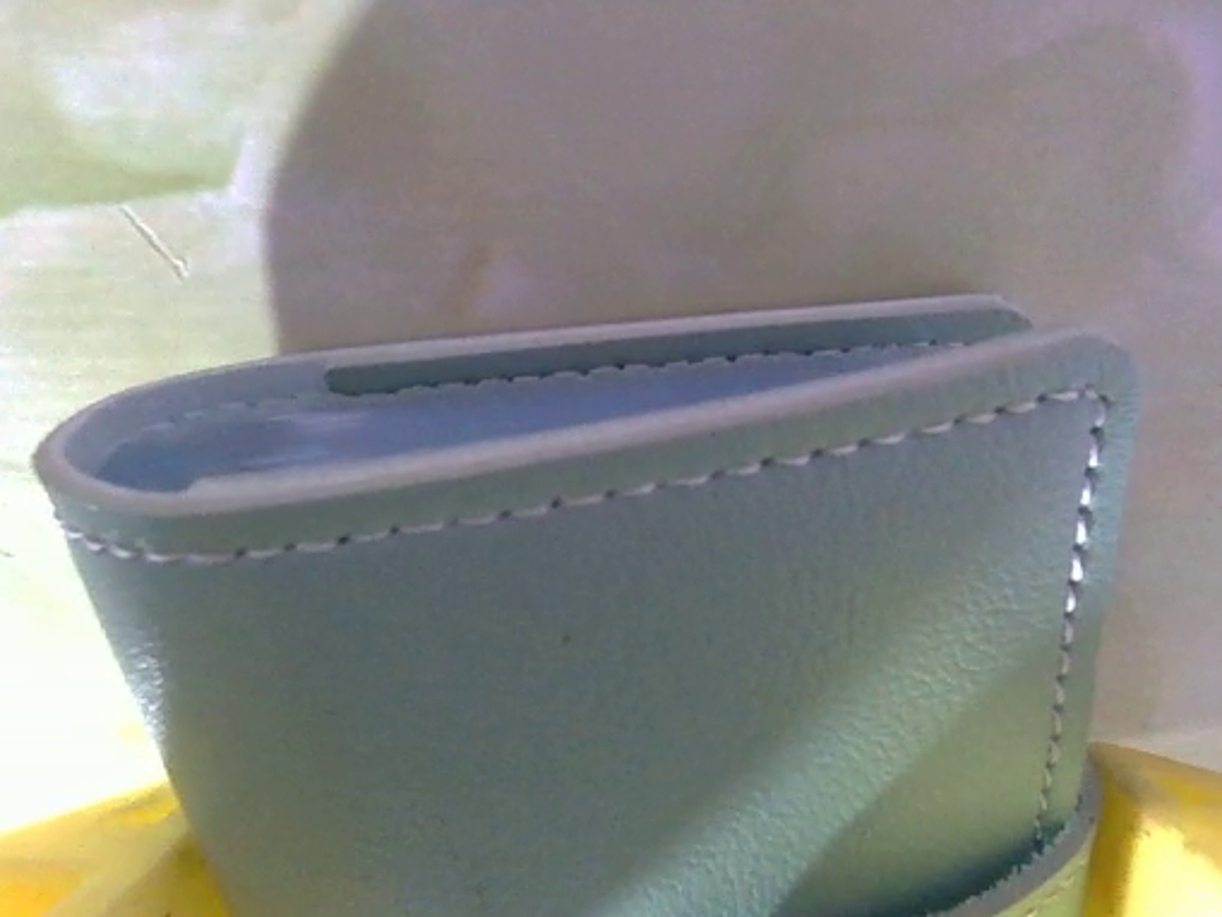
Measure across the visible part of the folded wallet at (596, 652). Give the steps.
Real size ≈ 6.5 cm
Edge pixels: (114, 652), (1095, 652)
Size in the image = 1095 - 114 = 981 px
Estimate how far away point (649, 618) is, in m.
0.06
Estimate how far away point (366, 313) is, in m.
0.08
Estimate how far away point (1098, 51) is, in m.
0.07
